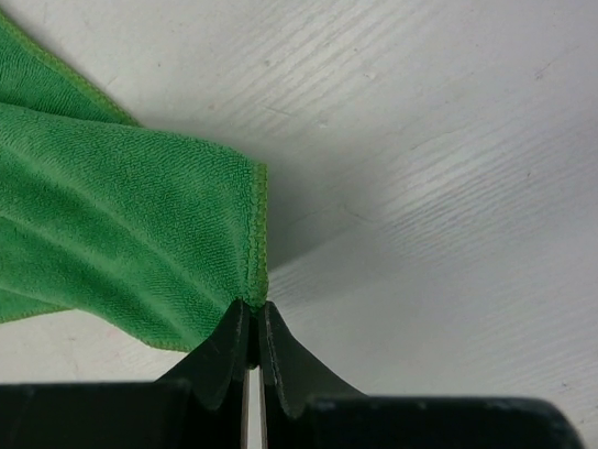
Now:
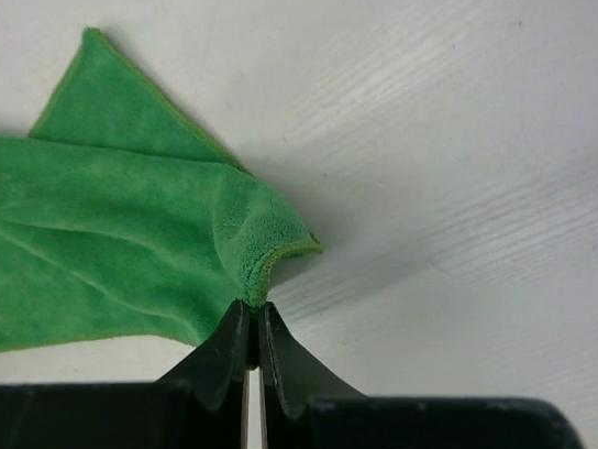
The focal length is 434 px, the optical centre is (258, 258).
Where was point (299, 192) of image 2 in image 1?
[183, 130]
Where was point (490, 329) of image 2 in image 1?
[417, 282]
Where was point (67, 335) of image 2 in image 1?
out of view
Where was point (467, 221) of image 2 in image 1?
[383, 153]
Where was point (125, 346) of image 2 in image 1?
[6, 335]
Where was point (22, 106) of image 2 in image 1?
out of view
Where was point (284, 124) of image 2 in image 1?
[156, 45]
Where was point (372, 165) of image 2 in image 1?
[266, 90]
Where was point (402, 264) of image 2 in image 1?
[312, 211]
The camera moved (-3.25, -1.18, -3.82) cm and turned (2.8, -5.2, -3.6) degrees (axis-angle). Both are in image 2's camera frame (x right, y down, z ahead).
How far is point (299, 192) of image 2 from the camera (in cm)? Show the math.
Same point in image 1: (183, 130)
Lens distortion: small
Corrected for the turn = (183, 130) rotated by (-2.8, 5.2, 3.6) degrees = (231, 151)
Parallax in x = 231 - 299 = -68 px
Pixels from centre = 231 - 258 = -27 px
Depth = (focal length * move right - pixels from centre * move ahead) / parallax = (434 * (-3.25) - (-27) * (-3.82)) / (-68) = (-1410.5 - 103.14) / (-68) = -1513.64 / (-68) = 22.3 cm
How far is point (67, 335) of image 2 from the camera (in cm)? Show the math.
Same point in image 1: out of view, so can't triangulate
Depth by eye: about 29.1 cm
